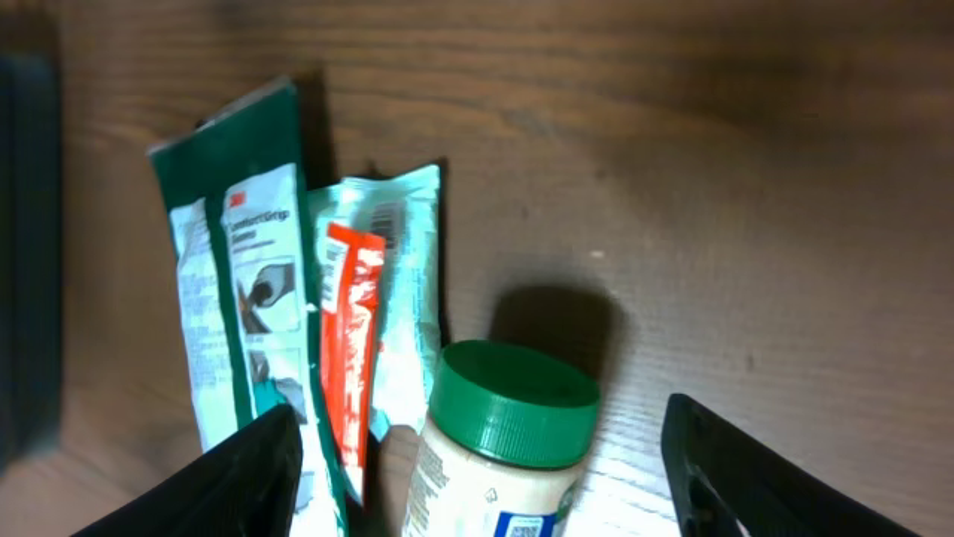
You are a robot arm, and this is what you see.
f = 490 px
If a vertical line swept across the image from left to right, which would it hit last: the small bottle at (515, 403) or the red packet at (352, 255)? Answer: the small bottle
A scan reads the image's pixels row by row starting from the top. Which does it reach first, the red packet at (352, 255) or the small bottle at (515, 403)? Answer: the red packet
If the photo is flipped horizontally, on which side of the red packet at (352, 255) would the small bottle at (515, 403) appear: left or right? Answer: left
